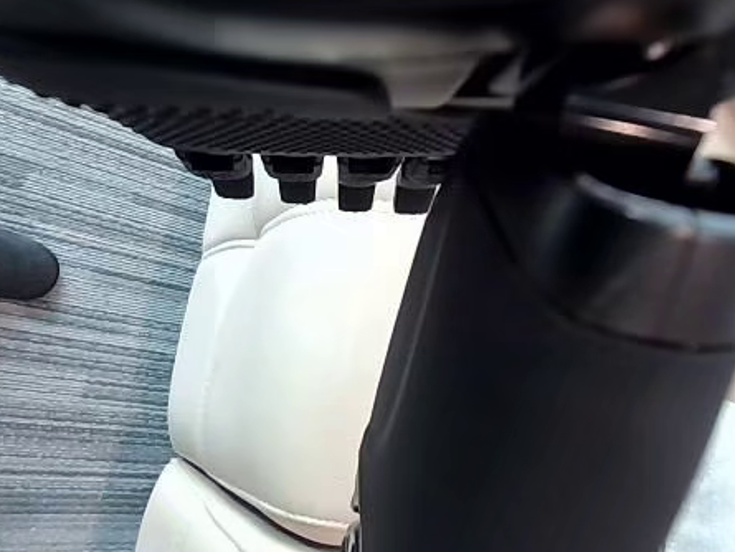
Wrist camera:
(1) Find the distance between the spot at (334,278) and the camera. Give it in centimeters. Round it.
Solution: around 29cm
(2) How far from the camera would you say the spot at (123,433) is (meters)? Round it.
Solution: around 0.55m
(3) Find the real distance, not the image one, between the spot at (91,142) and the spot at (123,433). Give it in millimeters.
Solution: around 332mm
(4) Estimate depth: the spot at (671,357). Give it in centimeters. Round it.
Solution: around 5cm
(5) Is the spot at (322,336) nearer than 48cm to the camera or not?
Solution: yes
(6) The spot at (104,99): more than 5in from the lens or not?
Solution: no
